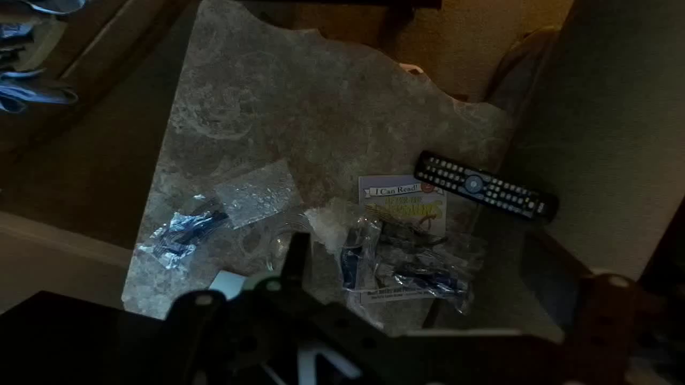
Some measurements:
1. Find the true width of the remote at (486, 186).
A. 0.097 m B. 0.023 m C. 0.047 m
C.
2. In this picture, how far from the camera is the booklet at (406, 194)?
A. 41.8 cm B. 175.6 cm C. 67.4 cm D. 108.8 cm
C.
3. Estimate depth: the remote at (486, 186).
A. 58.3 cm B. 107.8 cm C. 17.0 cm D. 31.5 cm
A.
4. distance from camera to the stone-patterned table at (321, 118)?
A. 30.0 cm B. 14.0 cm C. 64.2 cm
C.
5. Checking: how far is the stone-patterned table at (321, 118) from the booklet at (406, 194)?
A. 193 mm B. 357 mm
A.
